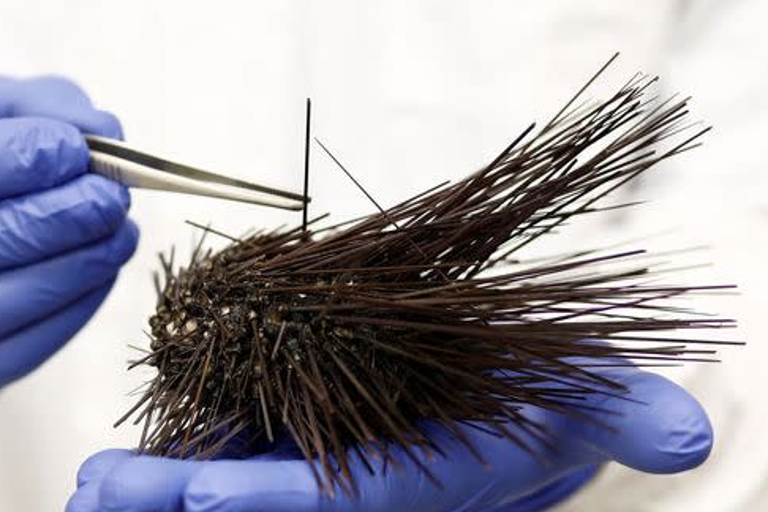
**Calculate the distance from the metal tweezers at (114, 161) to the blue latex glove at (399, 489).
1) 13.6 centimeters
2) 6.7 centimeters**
1

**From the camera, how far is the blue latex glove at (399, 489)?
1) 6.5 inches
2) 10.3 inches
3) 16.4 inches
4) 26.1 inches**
3

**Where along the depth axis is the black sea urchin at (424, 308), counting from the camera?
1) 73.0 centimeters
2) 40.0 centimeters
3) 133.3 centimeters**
2

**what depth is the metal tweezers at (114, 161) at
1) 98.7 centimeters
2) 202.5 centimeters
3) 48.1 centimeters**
3

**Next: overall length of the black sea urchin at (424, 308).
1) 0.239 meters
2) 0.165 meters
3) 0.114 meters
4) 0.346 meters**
2

